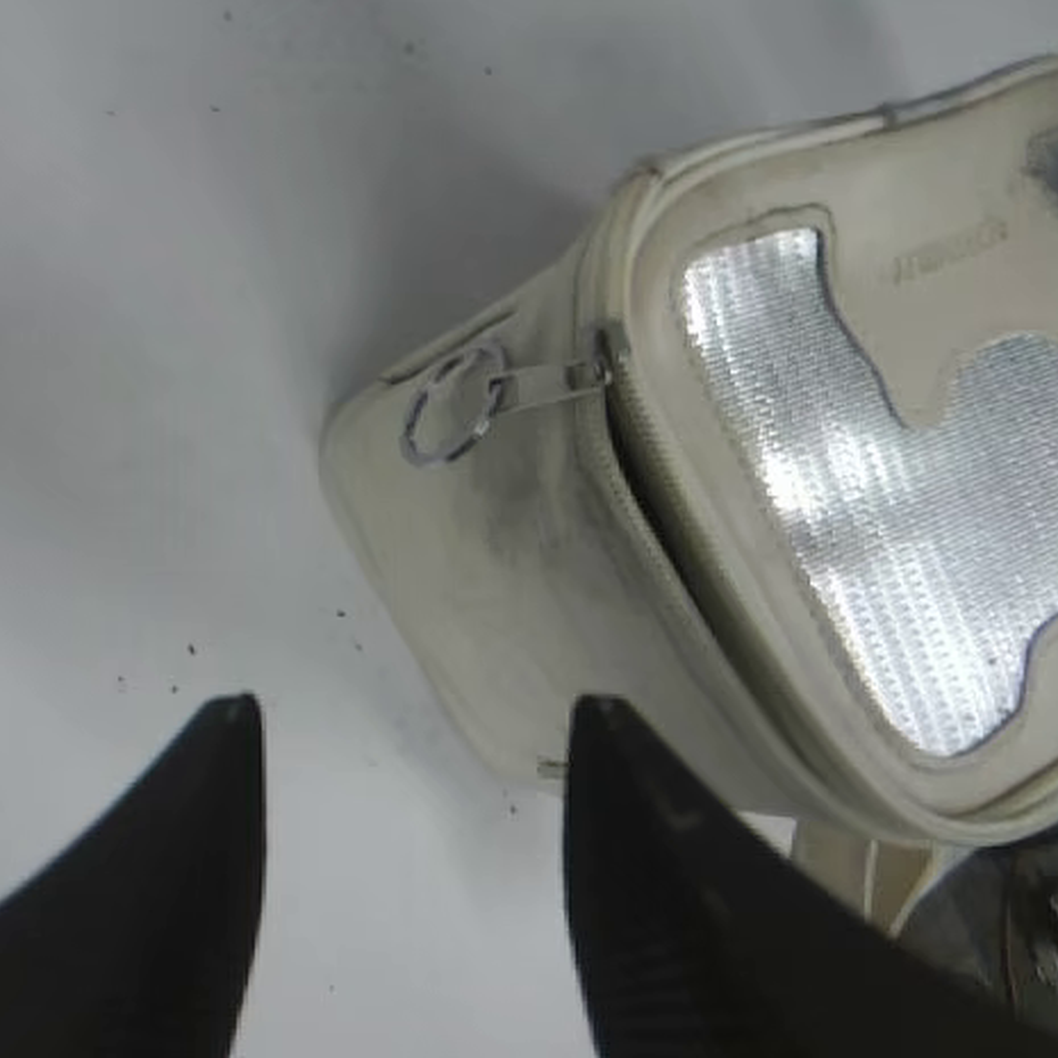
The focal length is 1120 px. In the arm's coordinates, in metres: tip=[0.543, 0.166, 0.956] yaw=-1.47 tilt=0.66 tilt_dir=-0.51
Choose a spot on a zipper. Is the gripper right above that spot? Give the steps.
Zipper: at (631, 433)
Spot straight below the gripper: (98, 700)
Error right in the image: about 0.069 m
Error up in the image: about 0.052 m
Image right, in the arm's axes = (cos(yaw), sin(yaw)) = (cos(-1.47), sin(-1.47)) = (0.101, -0.995)
Image up, in the arm's axes = (-sin(yaw), cos(yaw)) = (0.995, 0.101)
Move = error right * image right + error up * image up = 0.069 * (0.101, -0.995) + 0.052 * (0.995, 0.101) = (0.059, -0.063) m
Goal = tip + move = (0.543, 0.166) + (0.059, -0.063) = (0.602, 0.103) m
Distance to move = sqrt(0.059^2 + (-0.063)^2) = 0.086 m
Lined up (within 0.02 m)? 0.086 >= 0.02, so no
